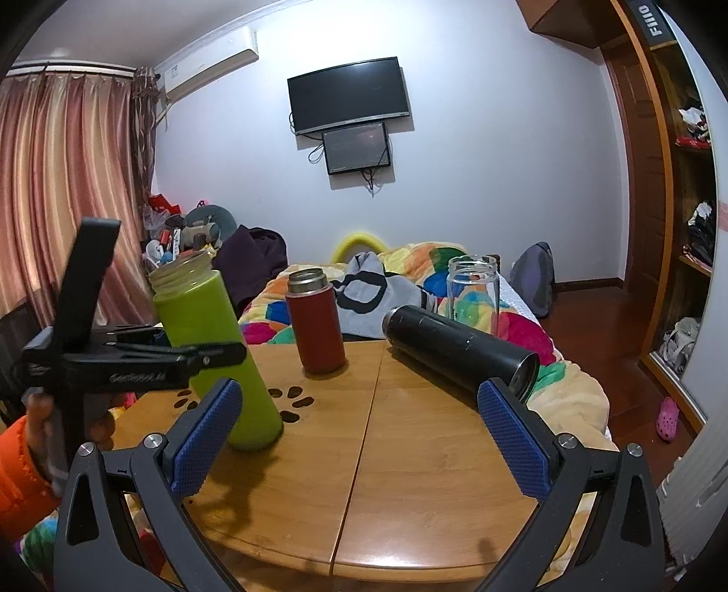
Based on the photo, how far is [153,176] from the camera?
1.79m

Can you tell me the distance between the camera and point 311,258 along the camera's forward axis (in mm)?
1971

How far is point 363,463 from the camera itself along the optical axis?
8.33 inches

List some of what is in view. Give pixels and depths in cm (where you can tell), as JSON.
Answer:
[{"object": "round wooden table", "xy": [409, 478], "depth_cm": 18.9}, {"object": "green cup", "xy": [201, 311], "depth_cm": 17.8}, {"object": "clear glass jar", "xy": [473, 291]}, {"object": "red flask", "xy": [315, 323], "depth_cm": 33.6}, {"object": "black flask", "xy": [459, 350], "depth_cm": 26.4}]

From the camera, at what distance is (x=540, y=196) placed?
154.1 cm

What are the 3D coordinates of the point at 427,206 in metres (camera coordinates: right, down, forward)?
(0.459, -0.619, 1.718)

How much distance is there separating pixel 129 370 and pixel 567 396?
512 mm

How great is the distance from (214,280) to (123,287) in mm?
1947

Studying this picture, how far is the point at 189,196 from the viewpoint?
1.88m

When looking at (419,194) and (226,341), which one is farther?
(419,194)

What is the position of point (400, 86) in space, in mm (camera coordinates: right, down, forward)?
(272, -1352, 1365)

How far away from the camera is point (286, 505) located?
6.79 inches

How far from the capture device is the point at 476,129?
1451 millimetres

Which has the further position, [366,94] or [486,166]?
[486,166]

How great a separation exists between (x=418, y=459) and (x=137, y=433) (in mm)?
341

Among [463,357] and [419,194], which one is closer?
[463,357]

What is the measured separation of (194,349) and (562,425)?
1.394ft

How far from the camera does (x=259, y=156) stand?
1715 mm
